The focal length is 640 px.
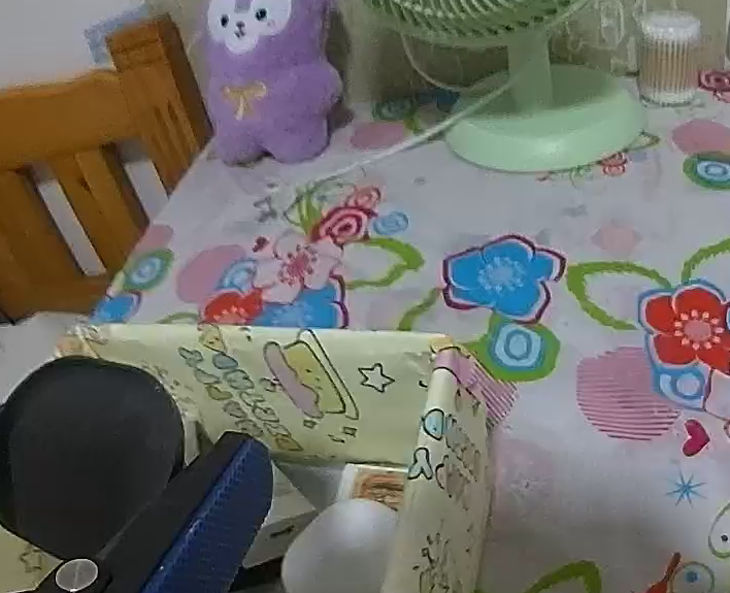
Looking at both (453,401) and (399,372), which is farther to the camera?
(399,372)

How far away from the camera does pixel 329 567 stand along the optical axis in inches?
8.81

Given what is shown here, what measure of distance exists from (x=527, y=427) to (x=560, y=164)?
24.0 cm

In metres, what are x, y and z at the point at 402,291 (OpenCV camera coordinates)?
(0.024, -0.003, 0.404)

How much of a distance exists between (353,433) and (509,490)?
0.256 ft

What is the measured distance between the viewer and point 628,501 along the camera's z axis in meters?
0.257

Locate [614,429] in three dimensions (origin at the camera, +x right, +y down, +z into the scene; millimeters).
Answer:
(119, 66, 287)

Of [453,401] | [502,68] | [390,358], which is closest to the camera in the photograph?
[453,401]

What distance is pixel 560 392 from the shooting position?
0.313m

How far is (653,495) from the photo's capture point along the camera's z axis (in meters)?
0.255

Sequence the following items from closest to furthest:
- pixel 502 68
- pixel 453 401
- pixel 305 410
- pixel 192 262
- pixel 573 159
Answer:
pixel 453 401 → pixel 305 410 → pixel 573 159 → pixel 192 262 → pixel 502 68

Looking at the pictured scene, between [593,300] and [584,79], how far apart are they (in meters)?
0.267

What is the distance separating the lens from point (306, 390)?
26.5cm

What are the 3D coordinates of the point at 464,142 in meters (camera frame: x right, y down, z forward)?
(0.080, -0.127, 0.509)

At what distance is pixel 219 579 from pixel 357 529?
0.144 meters

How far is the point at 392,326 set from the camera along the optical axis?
383mm

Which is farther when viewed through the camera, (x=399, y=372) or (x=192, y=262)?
(x=192, y=262)

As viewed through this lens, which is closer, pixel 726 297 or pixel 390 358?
pixel 390 358

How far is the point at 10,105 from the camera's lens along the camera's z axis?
2.220 feet

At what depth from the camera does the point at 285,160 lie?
0.578 m

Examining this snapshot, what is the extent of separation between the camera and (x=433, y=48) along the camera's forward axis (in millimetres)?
599

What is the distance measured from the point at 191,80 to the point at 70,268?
1.235 feet

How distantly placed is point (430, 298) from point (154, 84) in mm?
417
